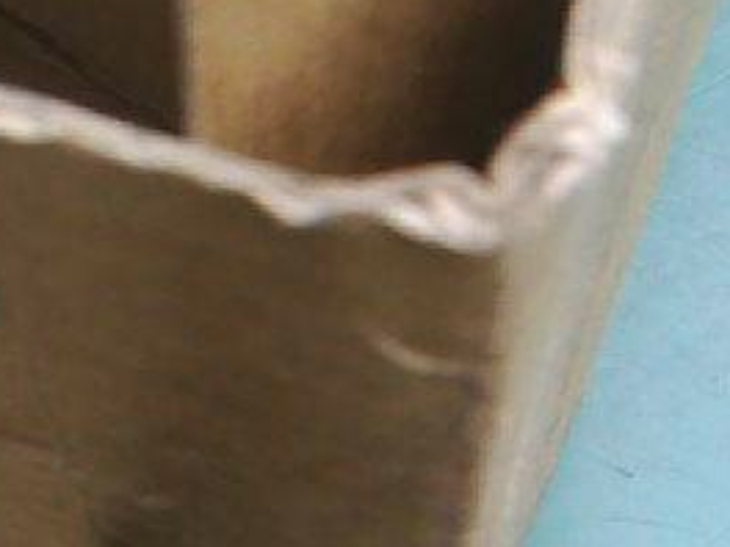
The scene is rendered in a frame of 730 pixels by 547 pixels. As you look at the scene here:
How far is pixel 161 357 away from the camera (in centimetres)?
9.1

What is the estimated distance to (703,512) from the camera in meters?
0.251

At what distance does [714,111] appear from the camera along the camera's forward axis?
292 millimetres

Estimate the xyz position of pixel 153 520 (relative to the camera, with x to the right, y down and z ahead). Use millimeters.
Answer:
(-18, 21, 112)

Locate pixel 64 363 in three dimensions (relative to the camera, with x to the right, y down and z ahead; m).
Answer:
(-0.021, 0.006, 0.096)

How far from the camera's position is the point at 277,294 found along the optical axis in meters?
0.081

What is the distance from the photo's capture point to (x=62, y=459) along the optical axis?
109 mm

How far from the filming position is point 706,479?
254 mm

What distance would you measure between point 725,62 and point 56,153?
24.5 centimetres

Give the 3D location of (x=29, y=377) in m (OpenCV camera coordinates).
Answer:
(-0.025, 0.008, 0.100)

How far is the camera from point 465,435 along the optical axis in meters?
0.088

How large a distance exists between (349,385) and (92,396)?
0.075ft

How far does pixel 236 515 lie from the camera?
0.106 meters

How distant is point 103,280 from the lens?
0.281ft
